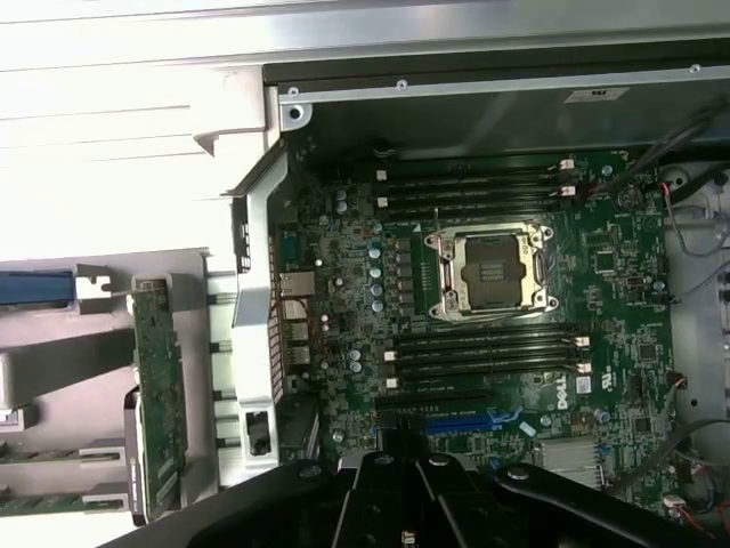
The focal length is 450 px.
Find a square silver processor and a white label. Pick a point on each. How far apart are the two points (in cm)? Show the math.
Square silver processor: pixel (491, 263), depth: about 35.6 cm
White label: pixel (574, 96), depth: about 25.2 cm
Gap in the image plane: about 9.3 cm
Depth gap = 35.6 - 25.2 = 10.4 cm
Total distance = sqrt(gap in the image plane^2 + depth gap^2) = sqrt(9.3^2 + 10.4^2) = 14.0 cm
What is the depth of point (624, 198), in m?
0.356
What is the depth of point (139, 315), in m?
0.290
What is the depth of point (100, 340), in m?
0.326
